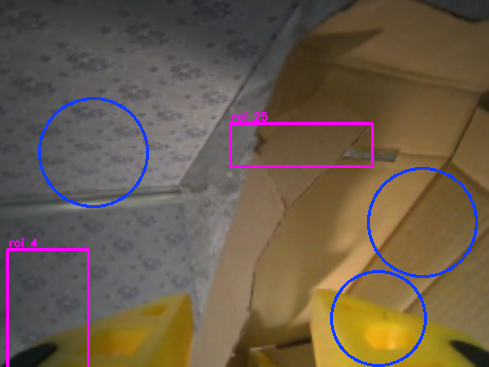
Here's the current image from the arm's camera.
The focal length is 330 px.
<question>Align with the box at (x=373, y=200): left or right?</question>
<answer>Right</answer>
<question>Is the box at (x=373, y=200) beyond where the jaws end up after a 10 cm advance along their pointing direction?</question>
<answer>Yes</answer>
